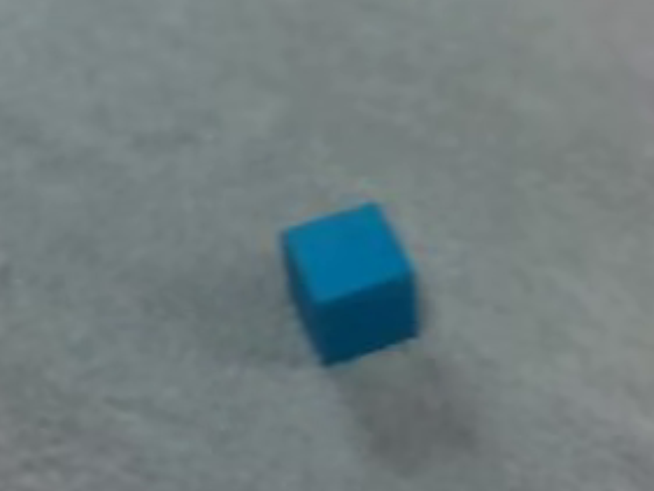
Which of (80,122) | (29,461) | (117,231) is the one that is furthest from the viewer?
(80,122)

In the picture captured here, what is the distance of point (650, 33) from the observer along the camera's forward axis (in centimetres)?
66.6

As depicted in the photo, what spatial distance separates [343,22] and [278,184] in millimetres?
113

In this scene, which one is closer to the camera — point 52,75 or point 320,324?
point 320,324

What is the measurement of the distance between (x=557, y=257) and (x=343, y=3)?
190 millimetres

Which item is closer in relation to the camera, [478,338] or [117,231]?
[478,338]

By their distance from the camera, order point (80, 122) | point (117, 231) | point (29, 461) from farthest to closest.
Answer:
point (80, 122), point (117, 231), point (29, 461)

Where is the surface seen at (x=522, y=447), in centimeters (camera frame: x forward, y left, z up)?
(51.1, -7.1, -7.3)

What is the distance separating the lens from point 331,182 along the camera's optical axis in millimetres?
607

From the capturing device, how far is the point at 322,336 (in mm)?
527

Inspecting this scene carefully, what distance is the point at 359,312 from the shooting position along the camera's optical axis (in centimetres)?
52.3

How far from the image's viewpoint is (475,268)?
57.0 cm

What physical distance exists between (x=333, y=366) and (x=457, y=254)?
75mm

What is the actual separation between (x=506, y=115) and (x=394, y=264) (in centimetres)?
14.0

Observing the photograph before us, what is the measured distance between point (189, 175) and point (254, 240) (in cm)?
4.9

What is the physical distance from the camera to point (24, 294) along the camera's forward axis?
0.570 meters

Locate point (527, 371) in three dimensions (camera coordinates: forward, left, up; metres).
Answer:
(0.534, -0.076, -0.048)

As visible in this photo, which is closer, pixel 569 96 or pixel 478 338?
pixel 478 338

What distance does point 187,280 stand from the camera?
1.876 ft

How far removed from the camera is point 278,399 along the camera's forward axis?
530 mm

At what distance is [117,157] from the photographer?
62.2cm

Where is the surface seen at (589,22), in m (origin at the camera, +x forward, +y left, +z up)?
(0.673, -0.125, 0.106)

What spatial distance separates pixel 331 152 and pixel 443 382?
134mm
